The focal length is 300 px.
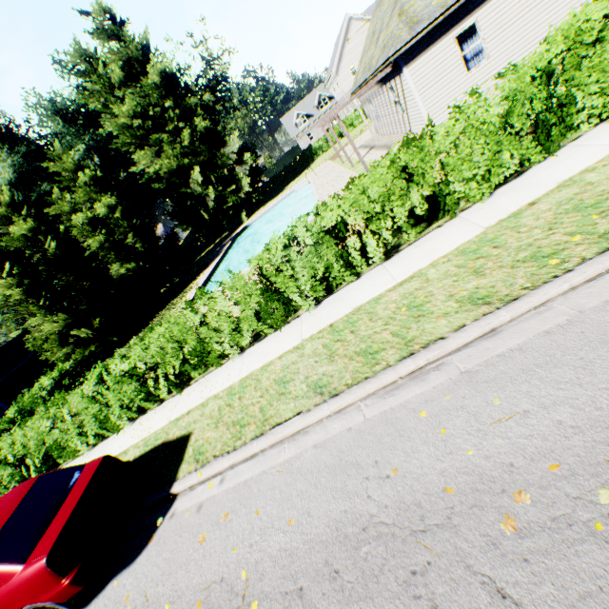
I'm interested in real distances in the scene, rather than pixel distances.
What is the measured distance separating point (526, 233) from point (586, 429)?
10.3 feet

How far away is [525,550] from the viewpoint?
7.30 ft

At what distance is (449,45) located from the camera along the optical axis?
12375 mm

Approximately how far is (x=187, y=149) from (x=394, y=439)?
39.2 meters

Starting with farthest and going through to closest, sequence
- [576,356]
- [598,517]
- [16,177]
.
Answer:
1. [16,177]
2. [576,356]
3. [598,517]

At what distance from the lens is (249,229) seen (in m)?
34.3

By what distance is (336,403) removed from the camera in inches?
173

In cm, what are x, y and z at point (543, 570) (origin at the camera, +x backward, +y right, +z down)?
(-210, 165, 184)

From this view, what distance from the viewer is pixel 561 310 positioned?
347 cm

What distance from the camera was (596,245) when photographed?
12.1 feet

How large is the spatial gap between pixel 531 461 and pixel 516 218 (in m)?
4.01

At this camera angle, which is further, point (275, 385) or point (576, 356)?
point (275, 385)

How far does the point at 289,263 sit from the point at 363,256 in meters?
1.97

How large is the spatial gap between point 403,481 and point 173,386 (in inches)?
277

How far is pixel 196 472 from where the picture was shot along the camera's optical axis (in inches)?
205

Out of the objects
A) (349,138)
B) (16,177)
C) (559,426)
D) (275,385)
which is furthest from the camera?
(16,177)

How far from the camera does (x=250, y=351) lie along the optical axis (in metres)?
7.59

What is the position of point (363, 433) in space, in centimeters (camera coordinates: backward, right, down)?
(-387, 74, 164)

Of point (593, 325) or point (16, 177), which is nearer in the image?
point (593, 325)

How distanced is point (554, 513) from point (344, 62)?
58.3 metres

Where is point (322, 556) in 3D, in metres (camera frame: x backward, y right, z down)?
(-3.06, 0.18, 2.53)

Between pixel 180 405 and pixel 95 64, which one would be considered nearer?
pixel 180 405

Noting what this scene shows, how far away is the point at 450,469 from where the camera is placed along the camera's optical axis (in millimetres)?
2938
